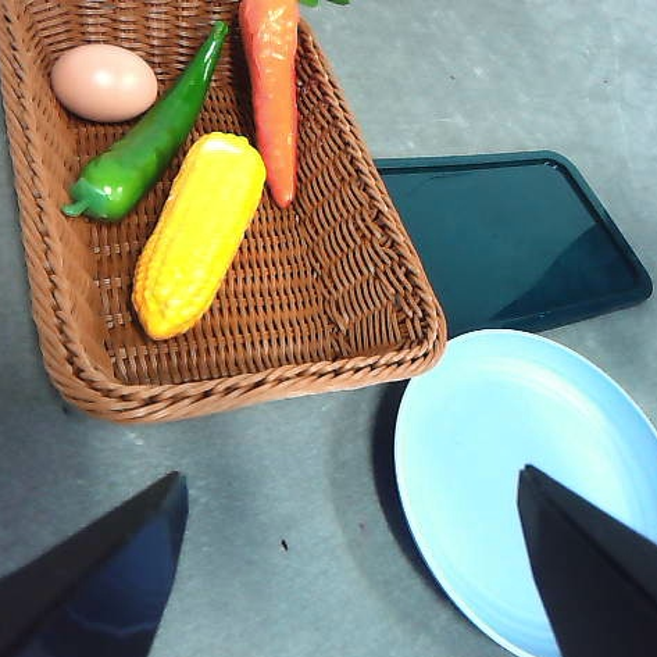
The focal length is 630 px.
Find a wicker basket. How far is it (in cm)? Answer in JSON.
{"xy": [249, 391], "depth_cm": 27.8}
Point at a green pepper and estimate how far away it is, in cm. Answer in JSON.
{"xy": [152, 139], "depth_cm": 36.5}
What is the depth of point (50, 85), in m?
0.374
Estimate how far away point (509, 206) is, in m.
0.527
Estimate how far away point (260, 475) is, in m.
0.330
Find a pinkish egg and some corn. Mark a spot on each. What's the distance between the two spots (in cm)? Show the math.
Pinkish egg: pixel (103, 82), depth ≈ 36.8 cm
Corn: pixel (199, 229), depth ≈ 32.3 cm
Offset in the image plane ≈ 11.4 cm
Depth offset = 36.8 - 32.3 = 4.5 cm
Distance = sqrt(offset in the image plane^2 + depth offset^2) = sqrt(11.4^2 + 4.5^2) = 12.3 cm
